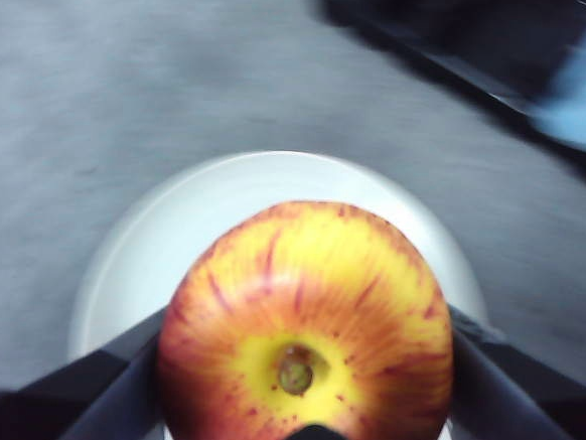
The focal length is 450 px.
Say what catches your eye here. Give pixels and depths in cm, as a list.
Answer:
- plate [130, 272]: 27.9 cm
- apple [304, 327]: 9.7 cm

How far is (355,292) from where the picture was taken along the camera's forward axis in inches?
3.81

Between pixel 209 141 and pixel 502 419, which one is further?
pixel 209 141

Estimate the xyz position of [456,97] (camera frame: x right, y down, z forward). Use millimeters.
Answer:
(111, -83, 304)

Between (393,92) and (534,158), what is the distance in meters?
0.10

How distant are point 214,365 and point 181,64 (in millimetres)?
285

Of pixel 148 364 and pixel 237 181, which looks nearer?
pixel 148 364

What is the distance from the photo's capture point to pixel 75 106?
331 millimetres

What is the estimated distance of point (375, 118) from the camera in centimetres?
30.6

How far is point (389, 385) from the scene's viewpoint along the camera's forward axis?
9.7cm

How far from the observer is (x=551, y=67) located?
0.28 meters

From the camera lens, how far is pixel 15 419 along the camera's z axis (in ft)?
0.25

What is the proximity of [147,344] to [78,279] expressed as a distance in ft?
0.64

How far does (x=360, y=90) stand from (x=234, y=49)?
10.0 centimetres

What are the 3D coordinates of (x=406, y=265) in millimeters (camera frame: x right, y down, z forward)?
(26, 10, 103)

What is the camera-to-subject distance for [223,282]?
103mm

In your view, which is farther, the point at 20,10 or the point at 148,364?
the point at 20,10

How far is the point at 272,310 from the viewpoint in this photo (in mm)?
97
